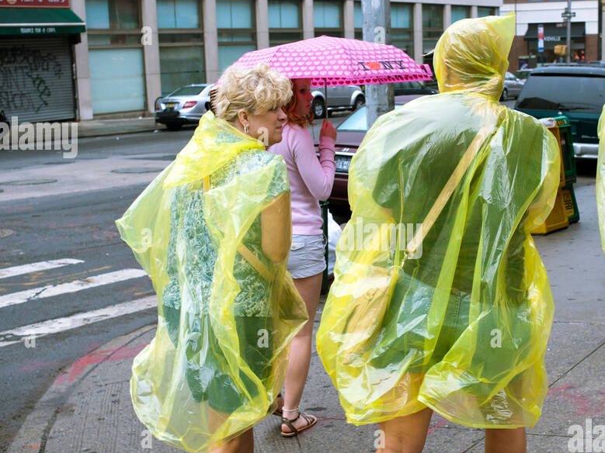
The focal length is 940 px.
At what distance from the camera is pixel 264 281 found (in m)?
3.23

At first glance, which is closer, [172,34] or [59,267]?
[59,267]

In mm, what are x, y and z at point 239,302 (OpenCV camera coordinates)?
(-209, 253, 3166)

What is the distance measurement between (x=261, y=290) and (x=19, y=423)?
2525mm

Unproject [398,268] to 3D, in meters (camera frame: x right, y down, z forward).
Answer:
(0.30, 0.13, 3.00)

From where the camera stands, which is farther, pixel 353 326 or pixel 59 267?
pixel 59 267

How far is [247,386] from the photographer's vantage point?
10.4ft

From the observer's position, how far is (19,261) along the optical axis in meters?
9.57

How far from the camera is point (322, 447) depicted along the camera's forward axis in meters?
4.42

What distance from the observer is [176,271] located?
10.8 ft

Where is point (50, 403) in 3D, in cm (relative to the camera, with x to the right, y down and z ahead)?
(-139, 99, 532)

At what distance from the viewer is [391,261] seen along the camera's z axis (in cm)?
301

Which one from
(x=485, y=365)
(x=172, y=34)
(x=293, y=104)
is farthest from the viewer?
(x=172, y=34)

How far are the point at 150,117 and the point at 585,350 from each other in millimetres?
29231

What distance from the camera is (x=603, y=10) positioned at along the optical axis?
210 ft

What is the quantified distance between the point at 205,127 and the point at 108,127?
88.7ft

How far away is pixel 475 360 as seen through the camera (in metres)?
2.93

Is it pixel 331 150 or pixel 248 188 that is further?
pixel 331 150

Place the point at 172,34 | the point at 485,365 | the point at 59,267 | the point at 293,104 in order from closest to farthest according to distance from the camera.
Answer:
the point at 485,365 → the point at 293,104 → the point at 59,267 → the point at 172,34

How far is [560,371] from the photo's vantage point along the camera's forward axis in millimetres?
5222

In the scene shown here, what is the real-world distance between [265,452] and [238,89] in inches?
74.2

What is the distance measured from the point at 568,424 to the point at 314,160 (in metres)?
1.75

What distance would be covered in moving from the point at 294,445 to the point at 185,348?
1468mm
